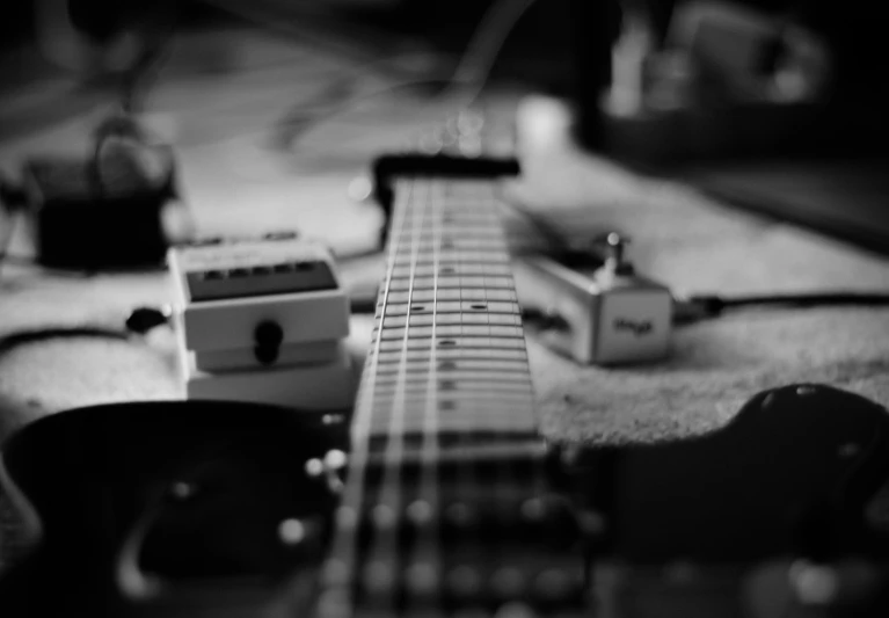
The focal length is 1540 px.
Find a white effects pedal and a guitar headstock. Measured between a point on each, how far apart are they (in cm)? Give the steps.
White effects pedal: pixel (262, 322), depth ≈ 58.9 cm
Guitar headstock: pixel (447, 157), depth ≈ 75.3 cm
Difference across the image ≈ 10.7 cm
Depth difference = 75.3 − 58.9 = 16.4 cm
Straight-line distance = √(difference across the image² + depth difference²) = √(10.7² + 16.4²) = 19.6 cm
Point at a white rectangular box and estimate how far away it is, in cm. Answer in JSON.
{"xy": [260, 311], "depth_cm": 58.7}
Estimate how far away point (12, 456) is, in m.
0.487
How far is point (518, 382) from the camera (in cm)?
48.4
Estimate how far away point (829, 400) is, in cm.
50.2
